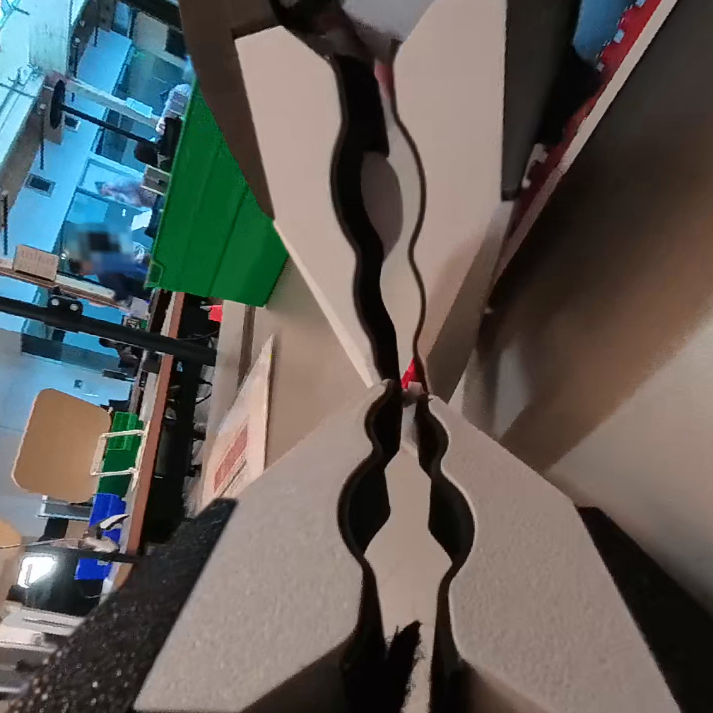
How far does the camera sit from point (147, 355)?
6.936 ft

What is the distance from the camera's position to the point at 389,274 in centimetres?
29.0

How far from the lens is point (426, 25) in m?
0.135

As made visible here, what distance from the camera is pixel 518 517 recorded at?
3.45 inches

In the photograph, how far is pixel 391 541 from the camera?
0.686 ft
